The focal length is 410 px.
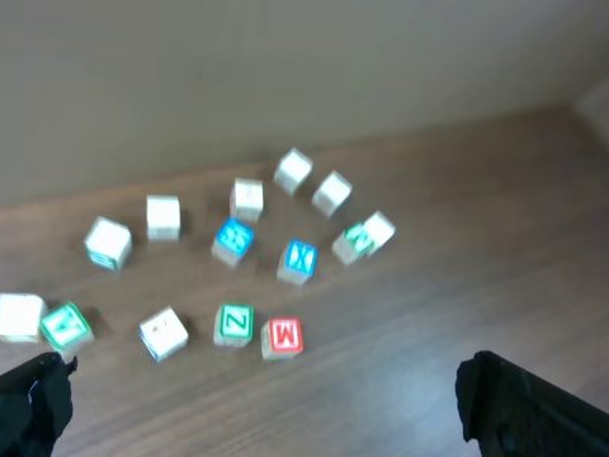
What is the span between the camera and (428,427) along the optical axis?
1.357 feet

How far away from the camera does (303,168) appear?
1.585 feet

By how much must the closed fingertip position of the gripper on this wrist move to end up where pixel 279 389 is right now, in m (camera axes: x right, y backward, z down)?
(-0.015, -0.286, 0.115)

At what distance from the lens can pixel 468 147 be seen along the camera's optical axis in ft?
2.170

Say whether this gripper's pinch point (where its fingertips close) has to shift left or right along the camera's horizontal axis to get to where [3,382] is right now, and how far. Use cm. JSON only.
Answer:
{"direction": "left", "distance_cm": 4.7}

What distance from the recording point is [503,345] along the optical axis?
1.621 feet

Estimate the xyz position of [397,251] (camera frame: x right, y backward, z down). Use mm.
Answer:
(111, -509, 28)

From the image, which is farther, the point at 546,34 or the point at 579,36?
the point at 579,36

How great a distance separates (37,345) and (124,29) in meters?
0.263

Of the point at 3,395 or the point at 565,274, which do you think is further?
the point at 565,274

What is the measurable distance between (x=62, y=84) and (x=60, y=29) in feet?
0.155

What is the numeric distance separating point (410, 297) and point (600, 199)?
1.469 ft

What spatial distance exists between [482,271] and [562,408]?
0.505 meters

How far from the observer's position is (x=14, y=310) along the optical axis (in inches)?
12.10

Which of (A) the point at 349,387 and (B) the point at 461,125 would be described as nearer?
(A) the point at 349,387

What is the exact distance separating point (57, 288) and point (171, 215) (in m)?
0.122

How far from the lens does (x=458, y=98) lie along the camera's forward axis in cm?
61.8

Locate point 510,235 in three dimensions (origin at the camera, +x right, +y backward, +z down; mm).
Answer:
(283, -593, 10)

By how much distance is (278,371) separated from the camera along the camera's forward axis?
0.389 metres

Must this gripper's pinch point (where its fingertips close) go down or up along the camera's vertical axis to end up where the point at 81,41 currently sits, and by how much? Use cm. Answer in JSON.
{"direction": "up", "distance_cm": 16.4}

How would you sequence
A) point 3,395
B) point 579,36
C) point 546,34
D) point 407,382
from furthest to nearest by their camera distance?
point 579,36 > point 546,34 > point 407,382 > point 3,395

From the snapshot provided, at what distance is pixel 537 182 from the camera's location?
678 mm

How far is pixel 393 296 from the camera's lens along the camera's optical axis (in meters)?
0.476

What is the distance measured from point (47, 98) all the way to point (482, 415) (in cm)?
34.2

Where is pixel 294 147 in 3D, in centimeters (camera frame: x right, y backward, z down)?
(-1.3, -52.7, -10.3)

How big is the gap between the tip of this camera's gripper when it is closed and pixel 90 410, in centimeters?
30.1

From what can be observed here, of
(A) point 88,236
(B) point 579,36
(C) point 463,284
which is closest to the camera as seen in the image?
(A) point 88,236
